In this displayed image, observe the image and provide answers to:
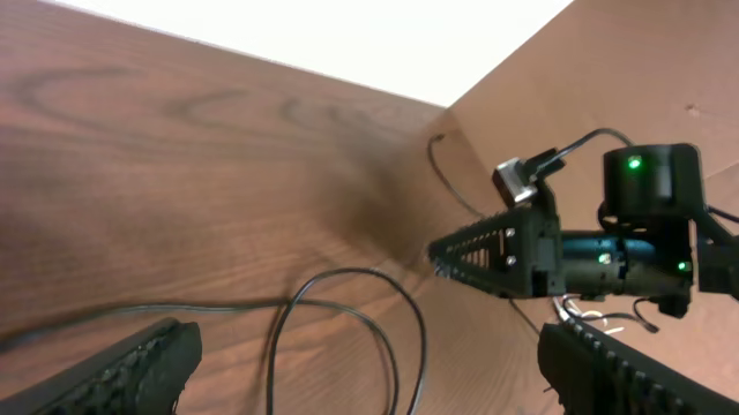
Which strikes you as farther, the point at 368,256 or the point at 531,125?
the point at 531,125

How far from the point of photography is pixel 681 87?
2.161 ft

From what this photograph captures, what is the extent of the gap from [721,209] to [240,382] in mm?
800

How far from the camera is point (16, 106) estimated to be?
25.0cm

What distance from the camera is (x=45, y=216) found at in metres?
0.23

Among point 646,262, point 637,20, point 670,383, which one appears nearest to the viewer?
point 670,383

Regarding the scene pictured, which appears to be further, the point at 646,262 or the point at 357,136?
the point at 357,136

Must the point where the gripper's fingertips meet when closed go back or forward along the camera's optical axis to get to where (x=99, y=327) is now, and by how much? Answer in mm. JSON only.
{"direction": "forward", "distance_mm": 124}

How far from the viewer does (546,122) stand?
2.604ft

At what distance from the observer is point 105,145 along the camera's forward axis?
0.914ft

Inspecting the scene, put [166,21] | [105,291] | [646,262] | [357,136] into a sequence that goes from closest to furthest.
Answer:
1. [105,291]
2. [646,262]
3. [166,21]
4. [357,136]

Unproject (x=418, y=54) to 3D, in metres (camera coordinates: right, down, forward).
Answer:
(0.079, -0.266, 0.647)

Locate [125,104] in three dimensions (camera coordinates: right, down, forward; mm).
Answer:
(-205, -87, 308)

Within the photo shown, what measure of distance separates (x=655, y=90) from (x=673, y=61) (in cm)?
5.3

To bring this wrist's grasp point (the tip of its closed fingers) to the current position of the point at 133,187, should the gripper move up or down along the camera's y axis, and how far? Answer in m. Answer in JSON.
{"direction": "up", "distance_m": 0.049}

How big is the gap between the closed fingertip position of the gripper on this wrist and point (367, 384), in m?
0.27

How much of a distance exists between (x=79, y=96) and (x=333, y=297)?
10.40 inches

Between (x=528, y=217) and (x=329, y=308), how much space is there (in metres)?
0.19

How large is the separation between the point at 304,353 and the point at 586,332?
0.26 meters

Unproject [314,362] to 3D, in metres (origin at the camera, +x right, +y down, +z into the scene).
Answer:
(-0.048, 0.127, 0.308)

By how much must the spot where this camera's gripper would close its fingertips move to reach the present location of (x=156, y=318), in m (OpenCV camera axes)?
(-0.140, 0.038, 0.148)

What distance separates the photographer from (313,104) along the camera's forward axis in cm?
50.9

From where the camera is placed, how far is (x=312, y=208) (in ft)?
1.32

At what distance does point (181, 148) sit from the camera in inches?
12.80

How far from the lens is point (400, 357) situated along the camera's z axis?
1.239ft

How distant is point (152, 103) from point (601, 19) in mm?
798

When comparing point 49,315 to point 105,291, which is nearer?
point 49,315
